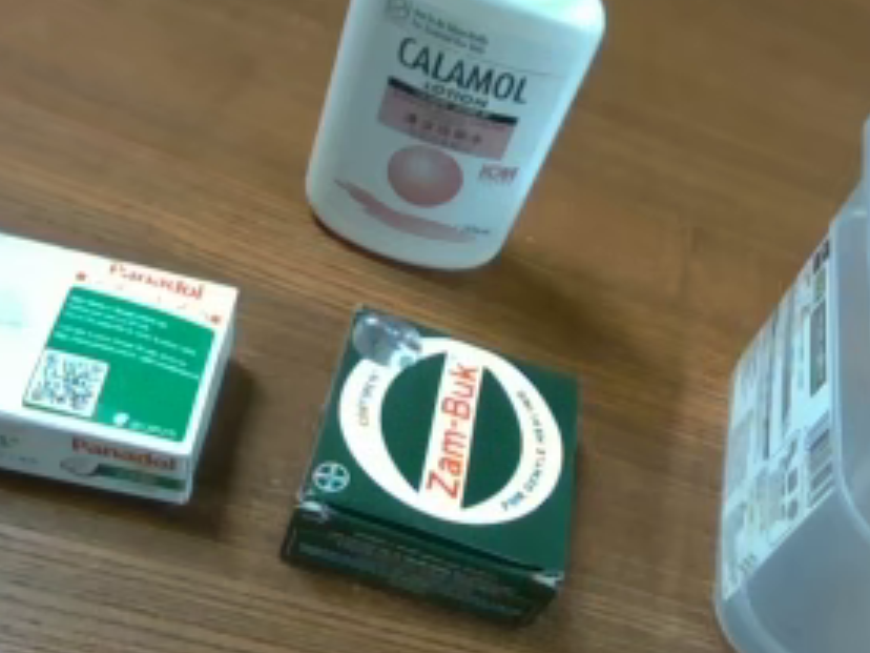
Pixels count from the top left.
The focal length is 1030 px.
<question>I need the actual distance from the Calamol bottle seen at (477,20) to the small green Zam-Buk box seen at (433,493), not the on-screen one. Reply in plain English.</question>
<answer>I'd say 112 mm.</answer>
<question>Looking at the small green Zam-Buk box, how wide is it? Reply in plain English.</question>
<answer>Somewhere near 61 mm.</answer>
<question>For this image, determine the depth of the small green Zam-Buk box. Reply in plain English.</question>
<answer>That's 230 mm.</answer>
<question>What's the distance to the Calamol bottle from the camera position? Reply in plain English.</question>
<answer>It's about 244 mm away.</answer>
